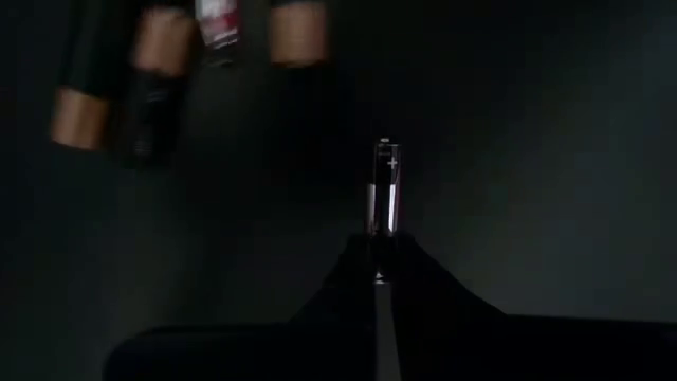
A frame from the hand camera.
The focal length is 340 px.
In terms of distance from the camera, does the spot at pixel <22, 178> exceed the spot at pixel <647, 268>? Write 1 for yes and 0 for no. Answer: 0
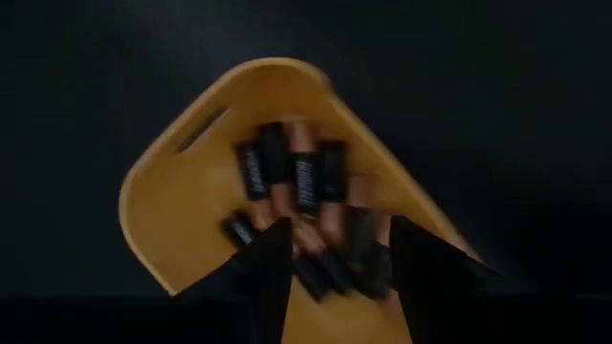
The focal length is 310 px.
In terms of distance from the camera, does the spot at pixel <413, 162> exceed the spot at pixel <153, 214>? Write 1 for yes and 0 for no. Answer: 1
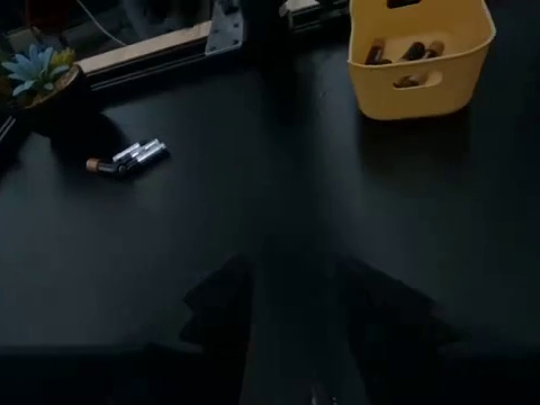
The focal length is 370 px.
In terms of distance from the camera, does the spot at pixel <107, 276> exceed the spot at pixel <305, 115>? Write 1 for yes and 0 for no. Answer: 0
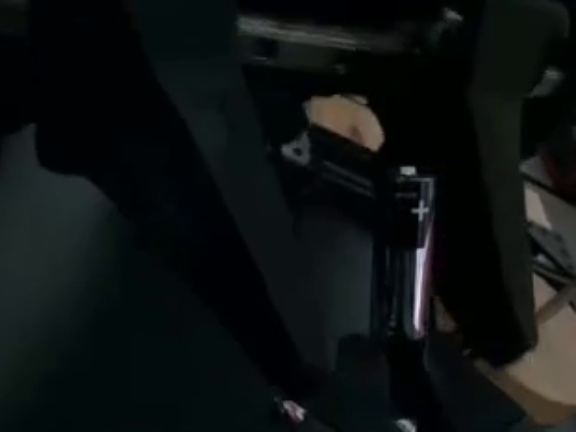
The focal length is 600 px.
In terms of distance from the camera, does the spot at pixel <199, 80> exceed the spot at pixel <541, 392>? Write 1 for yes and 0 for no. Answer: 0
